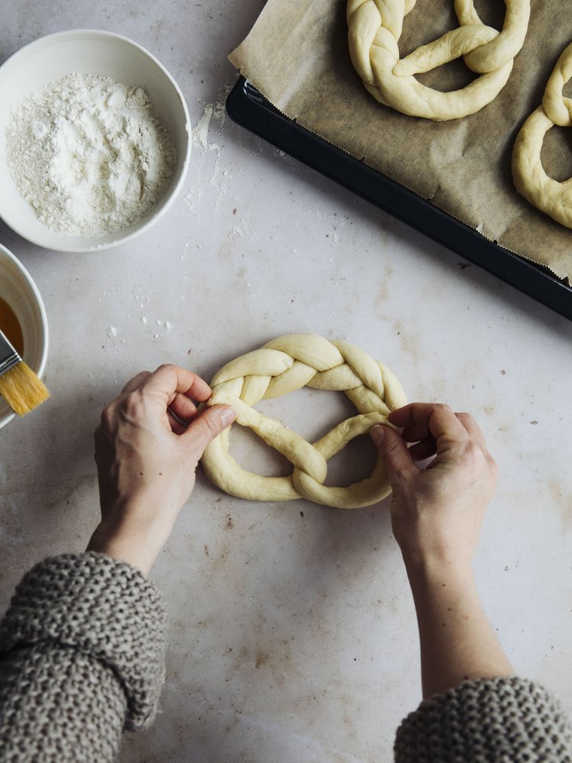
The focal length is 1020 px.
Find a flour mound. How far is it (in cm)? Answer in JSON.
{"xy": [88, 155], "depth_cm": 84.5}
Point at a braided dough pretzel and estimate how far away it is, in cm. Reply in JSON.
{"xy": [304, 456], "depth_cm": 86.2}
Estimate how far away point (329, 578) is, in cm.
88.2
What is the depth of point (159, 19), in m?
0.911
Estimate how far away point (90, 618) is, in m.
0.687
